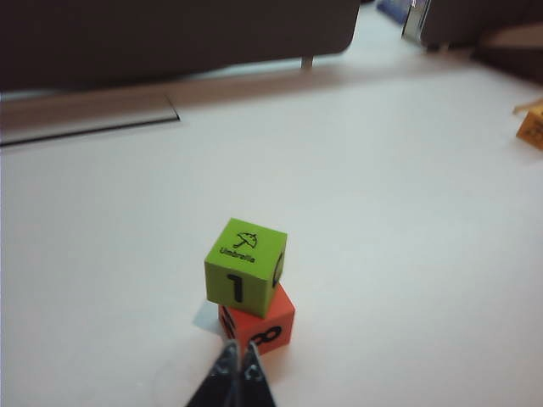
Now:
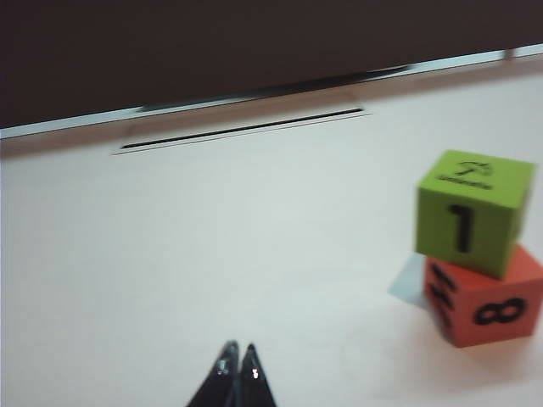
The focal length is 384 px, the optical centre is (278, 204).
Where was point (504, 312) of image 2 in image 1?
[267, 336]
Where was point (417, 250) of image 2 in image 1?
[209, 299]
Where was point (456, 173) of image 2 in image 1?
[234, 245]
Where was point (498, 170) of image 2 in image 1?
[261, 242]
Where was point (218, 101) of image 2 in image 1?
[16, 92]
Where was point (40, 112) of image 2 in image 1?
out of view
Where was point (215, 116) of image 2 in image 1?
[14, 115]
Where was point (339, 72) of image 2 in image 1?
[156, 72]
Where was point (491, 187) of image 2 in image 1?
[254, 260]
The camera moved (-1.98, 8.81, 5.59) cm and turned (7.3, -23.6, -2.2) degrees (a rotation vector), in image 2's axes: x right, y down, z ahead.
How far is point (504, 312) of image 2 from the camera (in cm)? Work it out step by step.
Match in image 1: (267, 336)
Lens distortion: small
With the camera's turn undone = (267, 336) rotated by (-7.3, 23.6, 2.2) degrees = (430, 410)
Disparity in y = 410 - 312 = 98 px
Pixels from centre = 410 - 204 = 206 px
Depth = (focal length · move down - pixels from centre · move ahead) / disparity = (384 · 8.81 - 206 · 5.59) / 98 = (3383.04 - 1151.54) / 98 = 2231.5 / 98 = 22.8 cm
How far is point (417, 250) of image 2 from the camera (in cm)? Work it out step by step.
Match in image 1: (209, 299)
Lens distortion: small
With the camera's turn undone = (209, 299) rotated by (-7.3, 23.6, 2.2) degrees = (365, 355)
Disparity in y = 355 - 250 = 105 px
Pixels from centre = 355 - 204 = 151 px
Depth = (focal length · move down - pixels from centre · move ahead) / disparity = (384 · 8.81 - 151 · 5.59) / 105 = (3383.04 - 844.09) / 105 = 2538.95 / 105 = 24.2 cm
